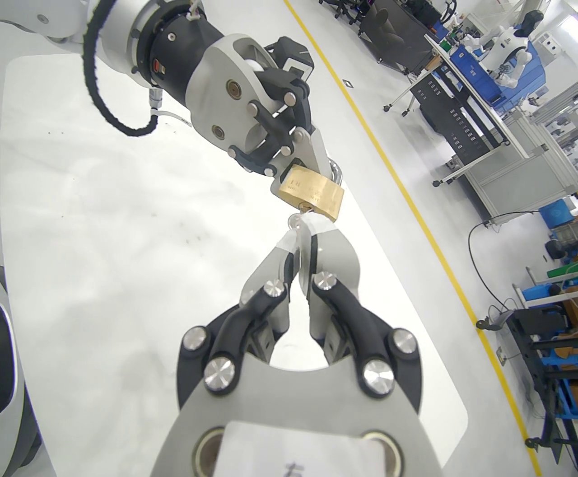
distance from camera to the brass padlock (millimetres) = 175
distance from camera to the spot at pixel (168,144) (millimetres) = 375
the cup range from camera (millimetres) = no cup in this image
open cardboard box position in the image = not in this picture
